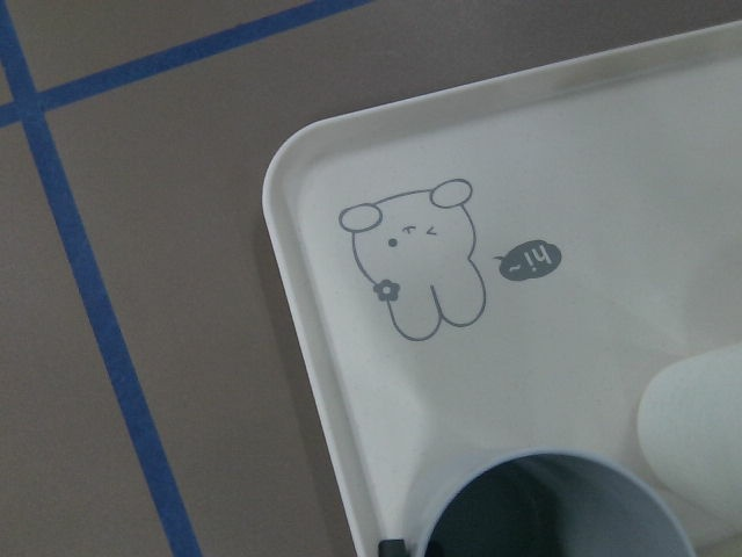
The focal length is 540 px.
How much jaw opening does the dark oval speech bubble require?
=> 1.6 centimeters
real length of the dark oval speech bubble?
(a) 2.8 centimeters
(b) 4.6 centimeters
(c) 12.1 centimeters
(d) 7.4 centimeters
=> (a) 2.8 centimeters
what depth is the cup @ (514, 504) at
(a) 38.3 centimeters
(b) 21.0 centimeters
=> (b) 21.0 centimeters
